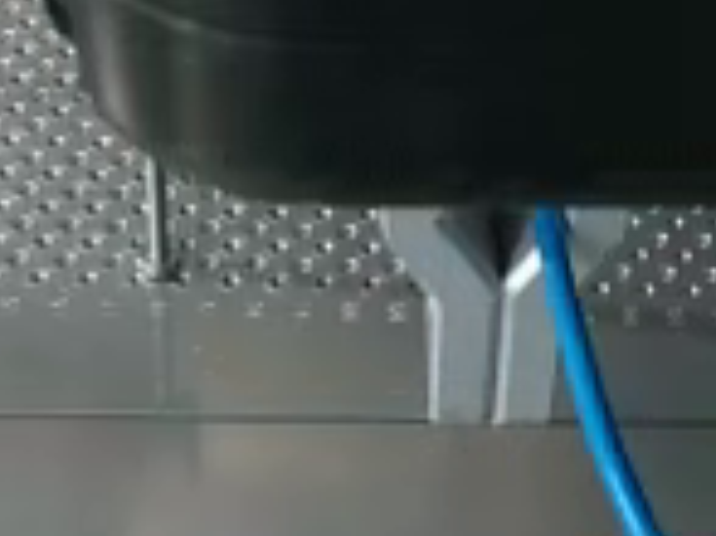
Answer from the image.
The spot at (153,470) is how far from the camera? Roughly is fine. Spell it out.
Fifty-seven centimetres
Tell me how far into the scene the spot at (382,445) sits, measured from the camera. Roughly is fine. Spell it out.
Fifty-eight centimetres
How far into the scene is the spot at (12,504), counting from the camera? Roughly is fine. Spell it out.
Fifty-five centimetres
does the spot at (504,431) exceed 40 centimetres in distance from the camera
Yes
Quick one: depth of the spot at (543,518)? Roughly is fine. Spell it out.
Fifty-six centimetres
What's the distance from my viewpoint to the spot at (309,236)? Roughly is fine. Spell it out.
Sixty-five centimetres
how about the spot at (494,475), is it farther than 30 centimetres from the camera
Yes
